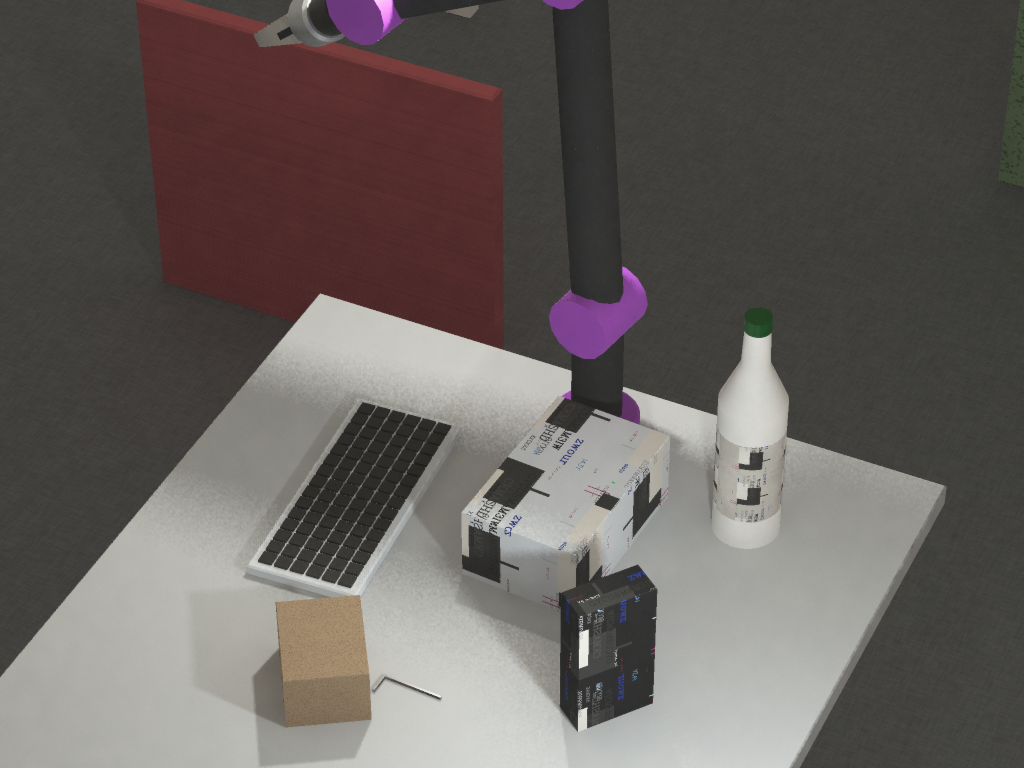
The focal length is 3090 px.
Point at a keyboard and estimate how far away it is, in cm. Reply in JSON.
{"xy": [355, 500], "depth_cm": 344.3}
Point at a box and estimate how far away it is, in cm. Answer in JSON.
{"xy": [565, 503], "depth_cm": 332.5}
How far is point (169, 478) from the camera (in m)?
3.50
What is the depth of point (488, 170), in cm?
469.8
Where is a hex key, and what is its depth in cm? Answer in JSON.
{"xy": [405, 684], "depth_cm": 324.7}
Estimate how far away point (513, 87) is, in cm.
560.5
